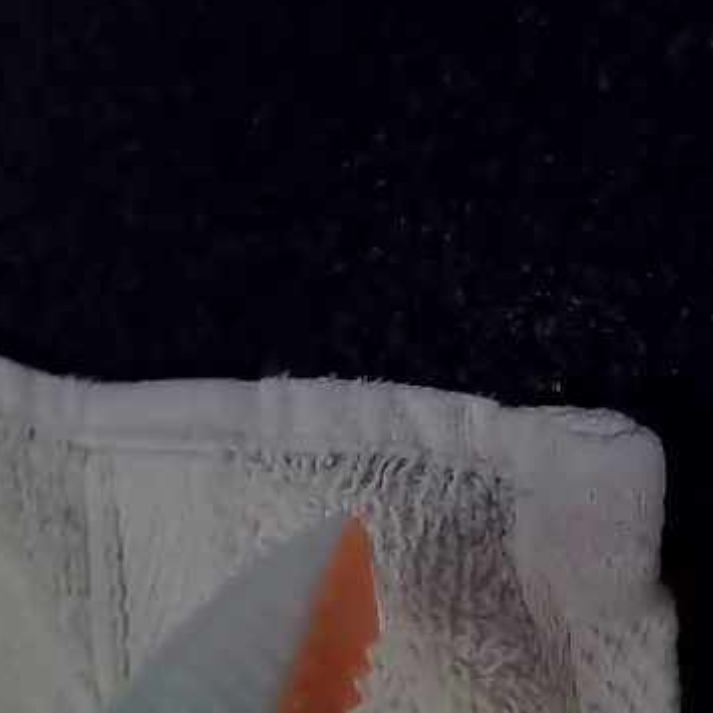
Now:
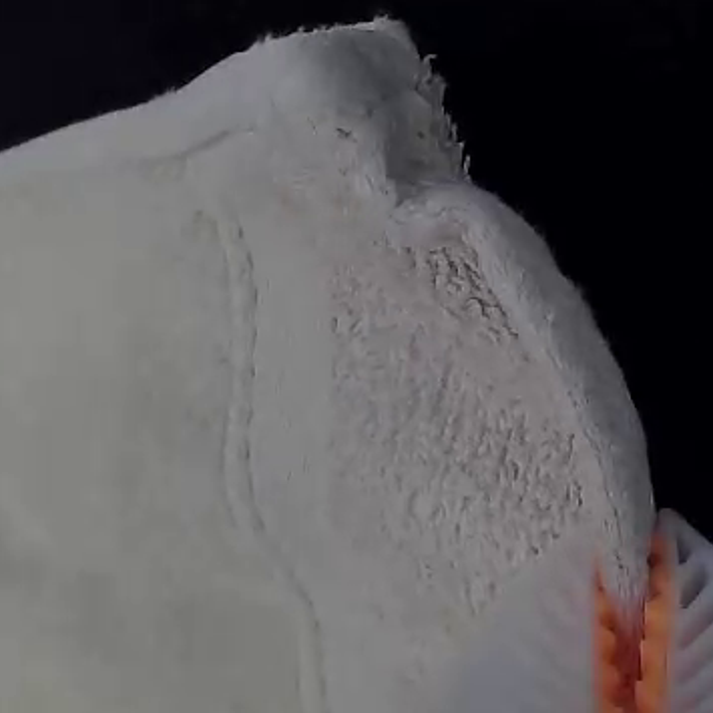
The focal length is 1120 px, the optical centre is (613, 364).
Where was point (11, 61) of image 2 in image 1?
out of view
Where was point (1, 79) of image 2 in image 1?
out of view
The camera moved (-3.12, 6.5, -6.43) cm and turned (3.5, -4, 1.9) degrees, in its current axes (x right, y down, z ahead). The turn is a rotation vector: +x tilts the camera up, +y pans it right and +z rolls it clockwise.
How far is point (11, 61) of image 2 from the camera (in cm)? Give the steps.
In image 1: out of view, so can't triangulate
Estimated depth ≈ 27.2 cm
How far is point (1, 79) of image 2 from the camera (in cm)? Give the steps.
In image 1: out of view, so can't triangulate
Estimated depth ≈ 27.5 cm
